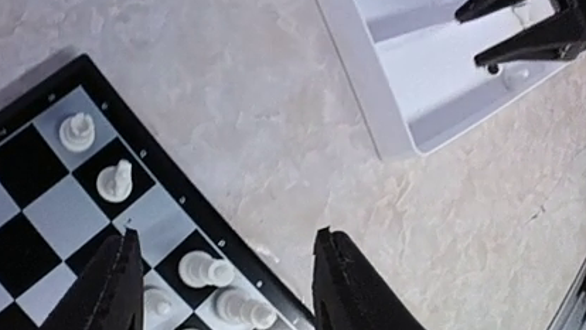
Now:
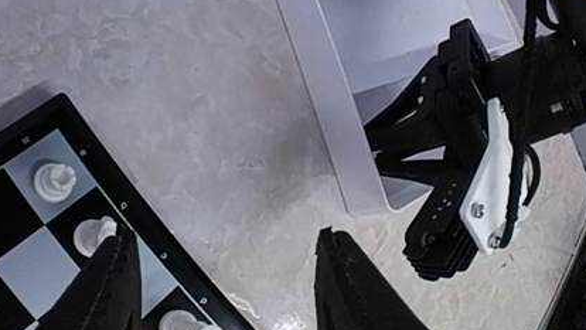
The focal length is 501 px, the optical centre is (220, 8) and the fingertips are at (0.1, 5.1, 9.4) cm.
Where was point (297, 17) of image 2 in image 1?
out of view
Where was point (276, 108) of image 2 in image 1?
[292, 62]
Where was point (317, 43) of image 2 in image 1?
out of view
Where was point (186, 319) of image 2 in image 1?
[202, 258]
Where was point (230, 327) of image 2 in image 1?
[248, 269]
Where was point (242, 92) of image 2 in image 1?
[258, 48]
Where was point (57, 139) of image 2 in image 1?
[80, 95]
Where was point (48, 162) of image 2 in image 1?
[72, 115]
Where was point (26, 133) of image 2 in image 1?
[51, 91]
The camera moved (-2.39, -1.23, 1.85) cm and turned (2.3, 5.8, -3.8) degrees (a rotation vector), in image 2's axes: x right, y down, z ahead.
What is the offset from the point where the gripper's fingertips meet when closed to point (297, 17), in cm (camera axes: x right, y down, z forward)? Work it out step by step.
Match in image 1: out of view, so can't triangulate
Depth by eye ≈ 33.8 cm
Right of the camera = (x - centre x) · depth / focal length = (297 - 220) · 33.8 / 501 = 5.2 cm
Down from the camera = (y - centre y) · depth / focal length = (17 - 8) · 33.8 / 501 = 0.6 cm
Offset = (right, down, depth) - fingertips = (5.2, 0.6, 33.8) - (0.1, 5.1, 9.4) = (5.1, -4.5, 24.4) cm
Between the fingers? no
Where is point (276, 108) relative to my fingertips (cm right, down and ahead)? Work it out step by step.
Match in image 1: (292, 62)
Lens distortion: small
Corrected for the turn = (292, 62) rotated by (-2.3, -5.8, 3.8) degrees = (237, 85)
Shift in x = 237 - 276 = -39 px
Pixels from centre = 237 - 220 = 17 px
Depth = (focal length · move right - pixels from centre · move ahead) / shift = (501 · (-2.39) - 17 · 1.85) / (-39) = (-1197.39 - 31.45) / (-39) = -1228.84 / (-39) = 31.5 cm
Right of the camera = (x - centre x) · depth / focal length = (276 - 220) · 31.5 / 501 = 3.5 cm
Down from the camera = (y - centre y) · depth / focal length = (108 - 8) · 31.5 / 501 = 6.3 cm
Offset = (right, down, depth) - fingertips = (3.5, 6.3, 31.5) - (0.1, 5.1, 9.4) = (3.4, 1.2, 22.1) cm
Between the fingers? no
